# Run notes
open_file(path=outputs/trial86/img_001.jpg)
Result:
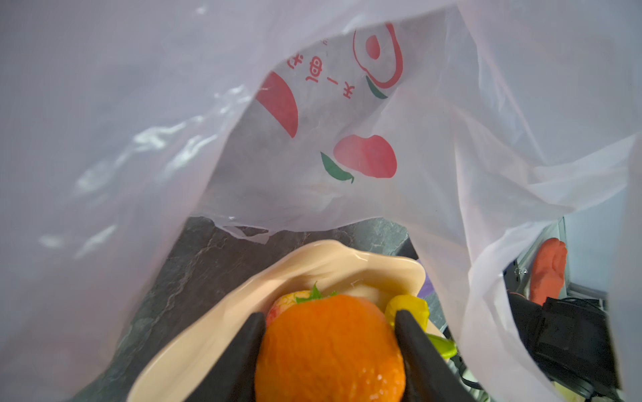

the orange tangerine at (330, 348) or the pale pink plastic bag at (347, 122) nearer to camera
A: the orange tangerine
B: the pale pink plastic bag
A
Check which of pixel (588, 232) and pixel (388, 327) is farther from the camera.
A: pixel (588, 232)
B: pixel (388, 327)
A
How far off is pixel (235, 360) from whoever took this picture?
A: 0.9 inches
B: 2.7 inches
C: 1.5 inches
B
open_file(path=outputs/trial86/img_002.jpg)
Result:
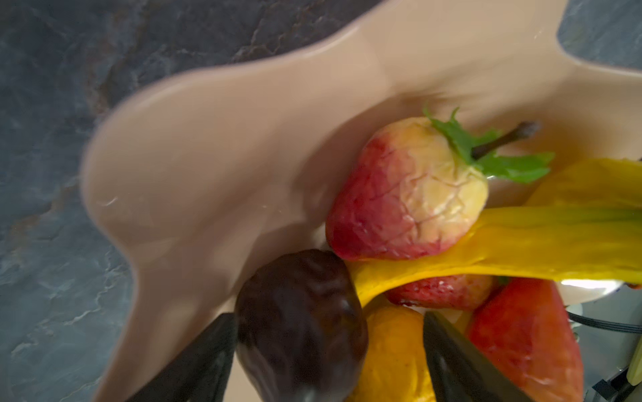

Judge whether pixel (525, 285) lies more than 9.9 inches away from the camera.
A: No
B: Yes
A
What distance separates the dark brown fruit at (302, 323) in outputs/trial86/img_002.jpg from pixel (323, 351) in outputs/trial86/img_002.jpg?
0.5 inches
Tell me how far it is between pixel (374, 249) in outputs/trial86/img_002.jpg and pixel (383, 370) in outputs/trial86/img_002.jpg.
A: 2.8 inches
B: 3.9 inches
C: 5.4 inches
A
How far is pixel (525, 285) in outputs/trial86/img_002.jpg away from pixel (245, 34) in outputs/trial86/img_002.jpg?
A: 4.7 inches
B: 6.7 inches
B
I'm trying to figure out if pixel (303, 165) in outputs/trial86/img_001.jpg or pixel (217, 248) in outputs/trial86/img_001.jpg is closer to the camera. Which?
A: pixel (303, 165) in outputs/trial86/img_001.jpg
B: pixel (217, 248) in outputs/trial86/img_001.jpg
B
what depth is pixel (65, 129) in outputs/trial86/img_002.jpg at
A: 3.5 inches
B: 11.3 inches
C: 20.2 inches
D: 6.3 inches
A
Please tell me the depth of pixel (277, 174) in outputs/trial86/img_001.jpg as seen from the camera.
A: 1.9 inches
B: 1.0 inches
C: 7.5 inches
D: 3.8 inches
C
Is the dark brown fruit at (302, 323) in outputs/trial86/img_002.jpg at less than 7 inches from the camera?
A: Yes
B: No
A
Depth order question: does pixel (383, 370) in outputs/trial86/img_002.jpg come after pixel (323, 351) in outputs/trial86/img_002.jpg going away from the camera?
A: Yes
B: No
A
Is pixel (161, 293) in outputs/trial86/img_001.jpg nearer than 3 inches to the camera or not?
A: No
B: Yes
A
